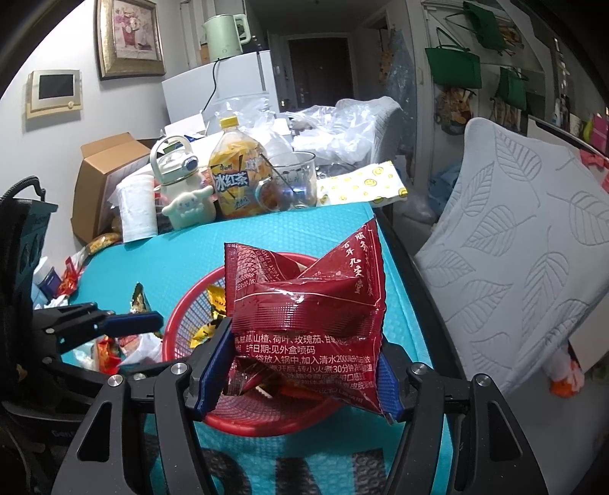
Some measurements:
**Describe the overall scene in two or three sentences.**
A black gripper with blue pads holds a shiny packet printed with white Chinese text over a basket on a turquoise-covered table. Behind it, the table is cluttered with a drink bottle, a glass pitcher, a cardboard box and plastic bags. Chairs with pale covers stand around, and a framed picture hangs on the wall of the room.

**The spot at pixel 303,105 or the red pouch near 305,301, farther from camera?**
spot at pixel 303,105

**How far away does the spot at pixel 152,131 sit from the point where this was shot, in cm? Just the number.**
80.5

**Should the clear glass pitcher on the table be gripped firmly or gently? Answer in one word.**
Gently

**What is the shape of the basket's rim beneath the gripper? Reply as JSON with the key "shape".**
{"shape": "round"}

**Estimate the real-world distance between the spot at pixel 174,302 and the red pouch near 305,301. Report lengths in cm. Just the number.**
26.2

